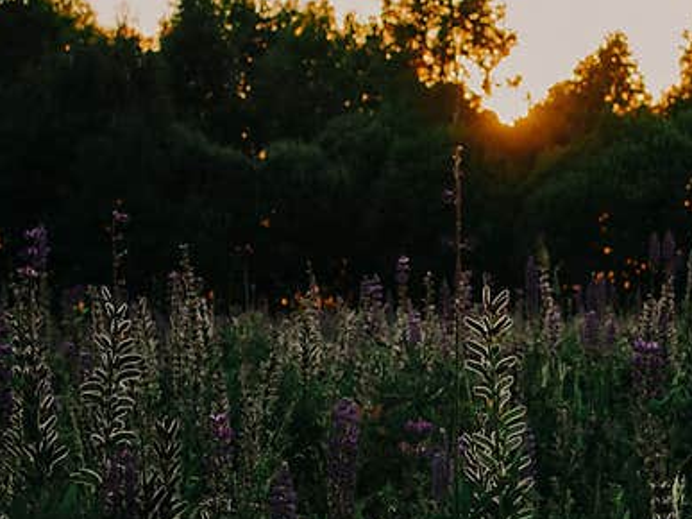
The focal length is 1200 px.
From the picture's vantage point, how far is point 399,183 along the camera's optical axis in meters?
34.9

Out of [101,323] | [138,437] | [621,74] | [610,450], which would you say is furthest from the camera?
[621,74]

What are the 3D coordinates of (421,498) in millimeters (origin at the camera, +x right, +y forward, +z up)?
(240, 3810, -764)

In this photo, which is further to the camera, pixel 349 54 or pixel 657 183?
pixel 349 54

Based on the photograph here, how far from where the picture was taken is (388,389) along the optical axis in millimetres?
6892

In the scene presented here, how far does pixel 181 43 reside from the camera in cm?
4593

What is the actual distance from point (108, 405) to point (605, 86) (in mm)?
41671

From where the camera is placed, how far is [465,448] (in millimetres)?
3722

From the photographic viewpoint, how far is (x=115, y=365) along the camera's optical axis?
3.51 m

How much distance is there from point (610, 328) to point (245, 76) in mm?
44097

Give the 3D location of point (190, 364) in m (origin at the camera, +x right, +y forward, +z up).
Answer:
(-0.67, 5.35, -0.46)

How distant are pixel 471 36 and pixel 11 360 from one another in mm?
51793

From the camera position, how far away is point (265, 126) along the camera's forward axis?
158 feet

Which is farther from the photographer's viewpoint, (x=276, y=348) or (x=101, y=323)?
(x=276, y=348)

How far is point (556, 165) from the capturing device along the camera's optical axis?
35450mm

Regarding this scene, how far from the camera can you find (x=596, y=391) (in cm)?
681

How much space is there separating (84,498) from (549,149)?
3407 centimetres

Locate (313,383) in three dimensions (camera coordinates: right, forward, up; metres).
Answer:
(-0.18, 6.83, -0.70)

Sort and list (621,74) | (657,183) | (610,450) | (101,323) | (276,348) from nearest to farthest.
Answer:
(101,323), (610,450), (276,348), (657,183), (621,74)

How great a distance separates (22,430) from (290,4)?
189 feet

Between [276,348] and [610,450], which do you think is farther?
[276,348]

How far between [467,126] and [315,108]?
10.8m

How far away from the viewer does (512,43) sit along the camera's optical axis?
2140 inches
